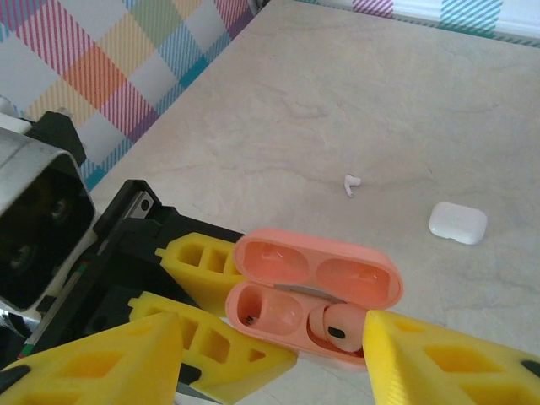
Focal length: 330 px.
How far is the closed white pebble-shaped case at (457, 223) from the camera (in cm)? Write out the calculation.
Real size ~ 4.4 cm
Endpoints: (453, 240), (462, 206)
Size in the image = sqrt((462 - 453)**2 + (240 - 206)**2) = 35 px
Depth = focal length * real size / size in the image = 330 * 4.4 / 35 = 41.5 cm
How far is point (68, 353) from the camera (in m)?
0.069
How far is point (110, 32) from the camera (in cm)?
60.7
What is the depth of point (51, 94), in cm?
58.1
